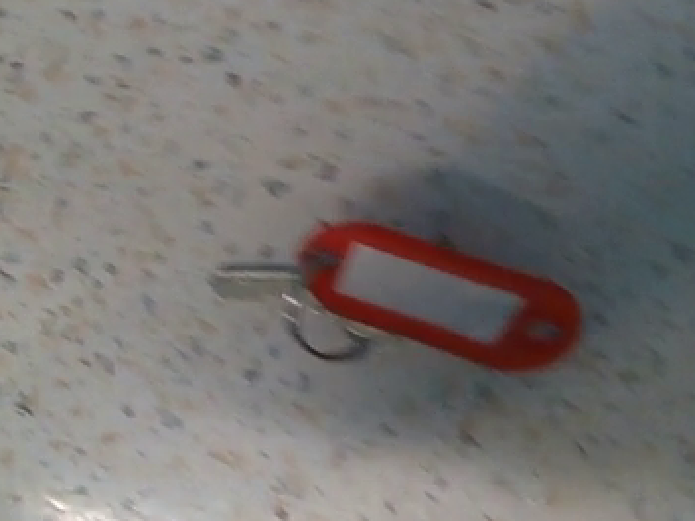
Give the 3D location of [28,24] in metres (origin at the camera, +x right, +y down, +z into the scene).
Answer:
(-0.059, -0.044, 0.150)

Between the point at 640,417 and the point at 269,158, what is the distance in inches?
3.23

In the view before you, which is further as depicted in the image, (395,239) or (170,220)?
(170,220)

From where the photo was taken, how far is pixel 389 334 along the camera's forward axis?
0.14m

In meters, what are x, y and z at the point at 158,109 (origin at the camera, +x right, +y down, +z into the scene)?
(-0.035, -0.028, 0.146)

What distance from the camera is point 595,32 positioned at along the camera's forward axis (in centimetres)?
13.5

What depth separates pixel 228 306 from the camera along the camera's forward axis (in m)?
0.14

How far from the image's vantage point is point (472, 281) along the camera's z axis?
0.406 ft

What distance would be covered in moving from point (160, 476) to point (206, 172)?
58 millimetres

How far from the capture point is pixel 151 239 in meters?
0.15

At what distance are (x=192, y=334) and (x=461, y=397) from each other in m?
0.05

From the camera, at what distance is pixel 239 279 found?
0.14 m

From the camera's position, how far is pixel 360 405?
0.467 ft

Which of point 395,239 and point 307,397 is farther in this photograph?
point 307,397

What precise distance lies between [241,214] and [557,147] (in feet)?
0.19

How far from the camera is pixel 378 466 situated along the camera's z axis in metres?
0.14

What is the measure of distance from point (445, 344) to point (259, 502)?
47 millimetres

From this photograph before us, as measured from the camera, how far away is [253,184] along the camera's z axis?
14.4 cm

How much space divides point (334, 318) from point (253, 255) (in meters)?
0.02

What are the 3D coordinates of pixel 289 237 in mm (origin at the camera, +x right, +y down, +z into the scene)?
(-11, -4, 143)

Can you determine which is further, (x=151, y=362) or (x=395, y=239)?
(x=151, y=362)
